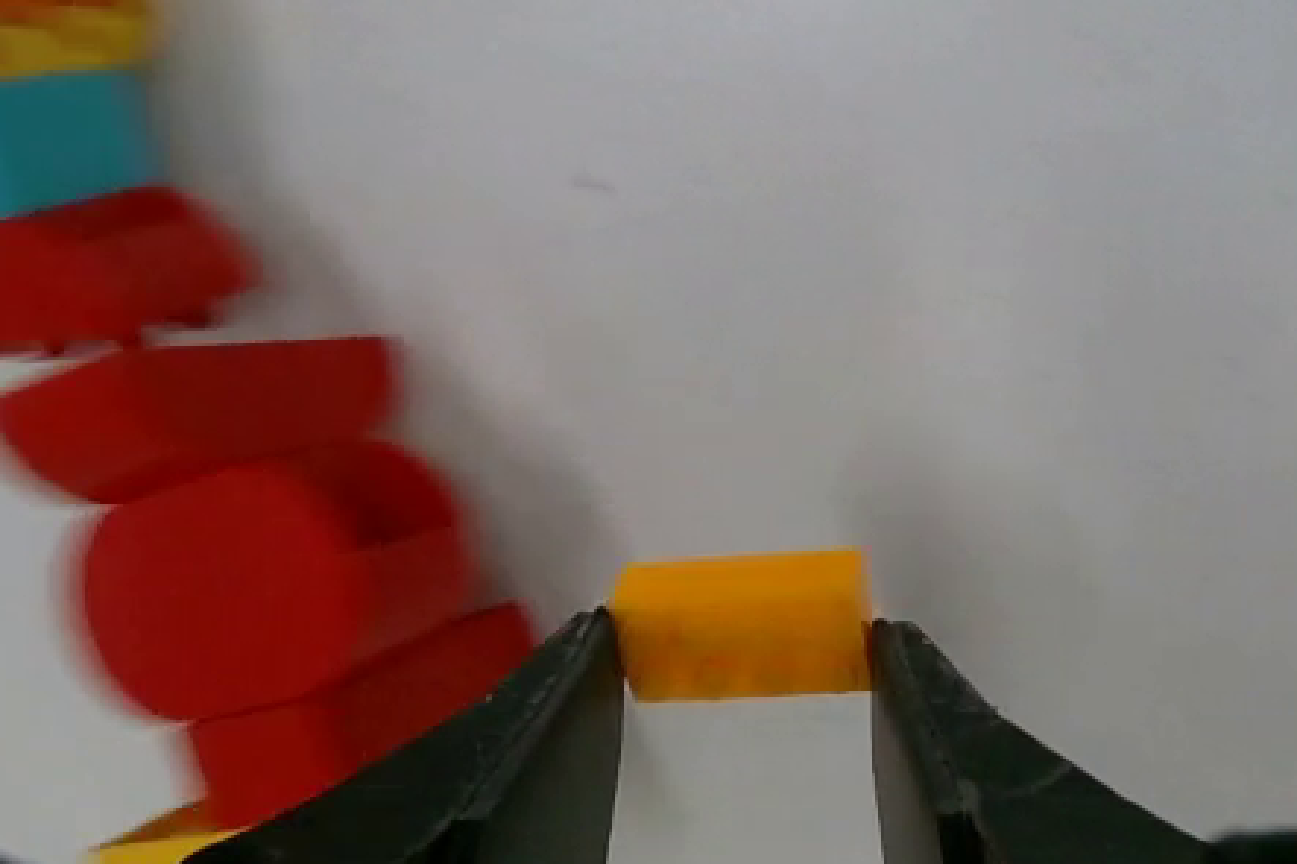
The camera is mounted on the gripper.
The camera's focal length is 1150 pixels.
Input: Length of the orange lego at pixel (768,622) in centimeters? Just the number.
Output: 3.1
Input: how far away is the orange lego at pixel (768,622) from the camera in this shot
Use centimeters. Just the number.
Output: 14.0
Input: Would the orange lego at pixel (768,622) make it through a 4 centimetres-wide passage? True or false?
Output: true
